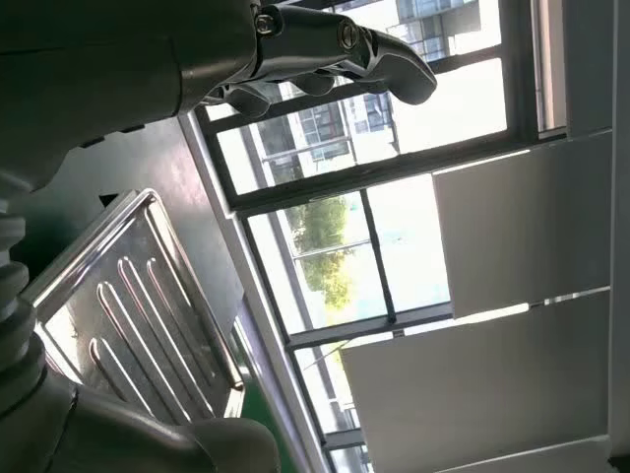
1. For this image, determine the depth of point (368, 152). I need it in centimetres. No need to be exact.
294 cm or so.
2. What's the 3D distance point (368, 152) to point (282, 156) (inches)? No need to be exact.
Approximately 24 in.
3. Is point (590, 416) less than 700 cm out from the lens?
Yes
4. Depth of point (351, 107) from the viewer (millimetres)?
2849 mm.
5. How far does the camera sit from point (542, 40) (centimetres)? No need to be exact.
About 262 cm from the camera.
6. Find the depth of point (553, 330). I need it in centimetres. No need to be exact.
Its depth is about 296 cm.
